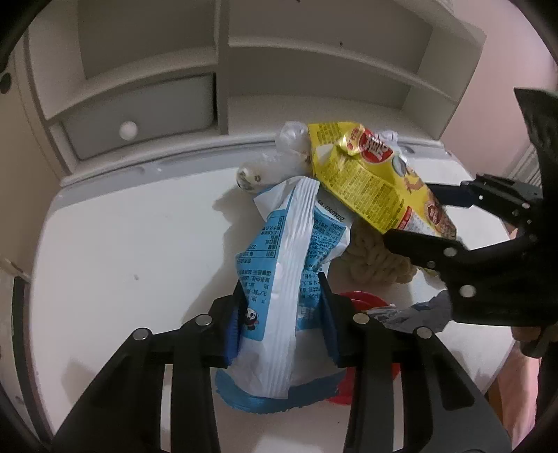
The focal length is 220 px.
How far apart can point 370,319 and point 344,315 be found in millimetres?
11

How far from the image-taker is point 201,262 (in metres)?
0.163

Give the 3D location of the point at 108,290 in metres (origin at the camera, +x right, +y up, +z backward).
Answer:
(-0.145, -0.055, -0.132)

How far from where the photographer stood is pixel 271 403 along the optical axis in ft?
0.237

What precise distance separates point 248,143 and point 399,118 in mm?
399

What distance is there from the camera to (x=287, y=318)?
0.083 meters

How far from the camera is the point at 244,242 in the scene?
17.8 cm

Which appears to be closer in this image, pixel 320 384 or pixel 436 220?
pixel 320 384

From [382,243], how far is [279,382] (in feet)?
0.408

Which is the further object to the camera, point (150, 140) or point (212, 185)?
point (150, 140)

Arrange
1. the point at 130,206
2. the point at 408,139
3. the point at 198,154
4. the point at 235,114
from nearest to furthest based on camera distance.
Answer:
the point at 130,206 < the point at 198,154 < the point at 235,114 < the point at 408,139

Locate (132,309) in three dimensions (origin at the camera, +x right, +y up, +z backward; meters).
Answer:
(-0.115, -0.065, -0.130)

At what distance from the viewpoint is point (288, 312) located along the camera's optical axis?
8.4 cm

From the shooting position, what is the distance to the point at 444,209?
0.459 ft

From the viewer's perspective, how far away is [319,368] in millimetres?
81

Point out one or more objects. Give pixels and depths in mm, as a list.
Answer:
- grey drawer (139,115): 198 mm
- desk (114,244): 156 mm
- blue-and-white wrapper (289,278): 91 mm

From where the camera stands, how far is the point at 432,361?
4.7 centimetres

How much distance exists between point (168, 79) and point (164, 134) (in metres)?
0.083
